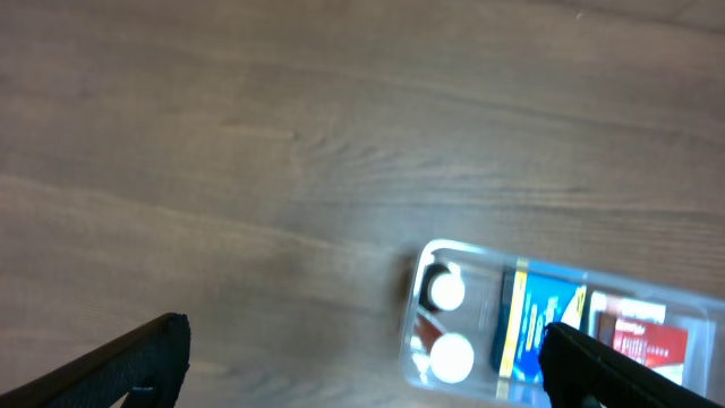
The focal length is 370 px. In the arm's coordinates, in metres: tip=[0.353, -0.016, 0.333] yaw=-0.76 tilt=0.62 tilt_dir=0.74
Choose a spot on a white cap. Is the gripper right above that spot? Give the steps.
White cap: pixel (451, 351)
Spot straight below the gripper: (346, 281)
Offset right in the image ≈ 0.082 m
Offset up in the image ≈ -0.048 m
Image right, in the arm's axes = (cos(yaw), sin(yaw)) = (cos(-0.76), sin(-0.76)) = (0.725, -0.689)
Image up, in the arm's axes = (-sin(yaw), cos(yaw)) = (0.689, 0.725)
Move = offset right × image right + offset up × image up = 0.082 × (0.725, -0.689) + (-0.048) × (0.689, 0.725) = (0.026, -0.091) m
Target = tip + move = (0.353, -0.016) + (0.026, -0.091) = (0.379, -0.107) m
Length of the move = √(0.026² + (-0.091)²) = 0.095 m
Lined up (within 0.02 m)? 0.095 ≥ 0.02, so no
